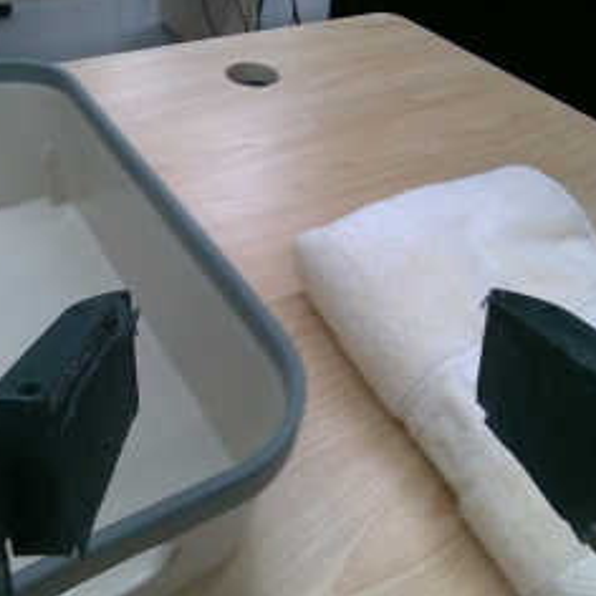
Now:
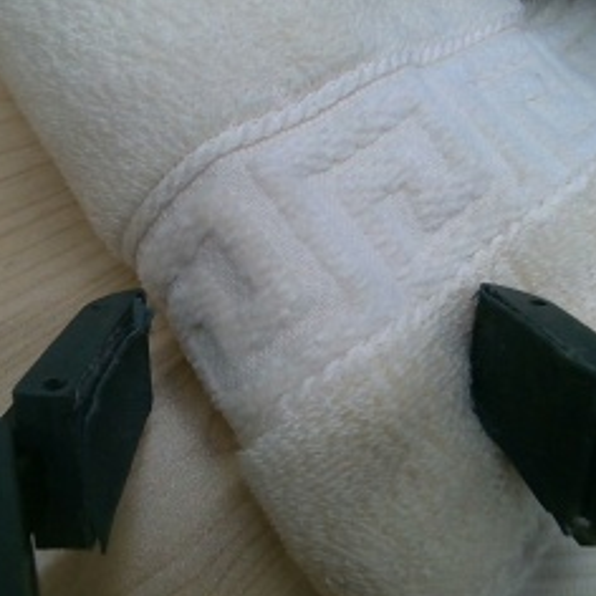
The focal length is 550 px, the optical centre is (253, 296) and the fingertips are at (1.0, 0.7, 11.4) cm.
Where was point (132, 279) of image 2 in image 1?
[397, 422]
